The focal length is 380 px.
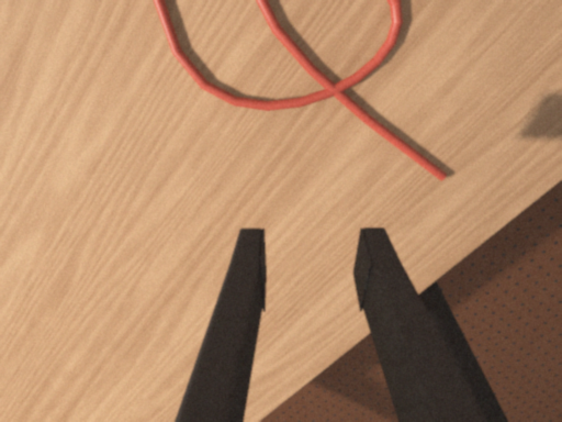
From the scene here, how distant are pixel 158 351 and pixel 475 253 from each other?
115.9 centimetres

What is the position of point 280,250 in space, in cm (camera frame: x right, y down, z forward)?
(0.0, 2.7, 26.4)

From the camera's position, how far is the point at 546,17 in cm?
19.3

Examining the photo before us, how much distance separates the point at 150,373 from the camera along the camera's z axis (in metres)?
0.327

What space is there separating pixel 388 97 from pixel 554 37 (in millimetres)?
87

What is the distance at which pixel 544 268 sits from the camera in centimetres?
123.7

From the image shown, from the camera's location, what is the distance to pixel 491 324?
4.446ft

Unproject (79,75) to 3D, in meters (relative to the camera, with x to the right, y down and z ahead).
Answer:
(-0.113, -0.076, 0.214)

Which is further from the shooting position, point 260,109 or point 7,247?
point 7,247

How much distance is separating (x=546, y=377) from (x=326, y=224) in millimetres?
1685

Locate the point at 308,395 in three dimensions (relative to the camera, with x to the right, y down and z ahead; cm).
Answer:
(11.5, 75.3, 156.5)

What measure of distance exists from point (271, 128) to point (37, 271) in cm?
20.4

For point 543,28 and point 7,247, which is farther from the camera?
point 7,247

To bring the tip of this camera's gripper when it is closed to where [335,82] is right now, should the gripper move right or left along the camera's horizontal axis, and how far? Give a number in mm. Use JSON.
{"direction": "right", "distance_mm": 19}

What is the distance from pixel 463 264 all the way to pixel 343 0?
1222 mm

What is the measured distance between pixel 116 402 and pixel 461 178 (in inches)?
13.49

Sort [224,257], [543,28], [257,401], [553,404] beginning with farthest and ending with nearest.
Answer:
[553,404]
[257,401]
[224,257]
[543,28]

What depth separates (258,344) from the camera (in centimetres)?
30.6

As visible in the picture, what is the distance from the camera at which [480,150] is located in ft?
0.740

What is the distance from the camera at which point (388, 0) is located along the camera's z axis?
7.42 inches

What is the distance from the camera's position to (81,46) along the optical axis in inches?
8.17

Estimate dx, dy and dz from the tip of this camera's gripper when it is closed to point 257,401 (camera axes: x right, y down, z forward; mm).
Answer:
(-32, 154, 202)

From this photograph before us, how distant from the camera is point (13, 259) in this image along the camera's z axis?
276 mm

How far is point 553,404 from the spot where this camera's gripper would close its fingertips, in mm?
1929

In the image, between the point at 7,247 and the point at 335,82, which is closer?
the point at 335,82

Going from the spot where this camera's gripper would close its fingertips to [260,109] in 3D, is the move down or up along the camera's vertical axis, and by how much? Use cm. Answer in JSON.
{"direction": "up", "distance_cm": 7.2}

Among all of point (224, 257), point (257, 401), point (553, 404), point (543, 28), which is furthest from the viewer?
point (553, 404)
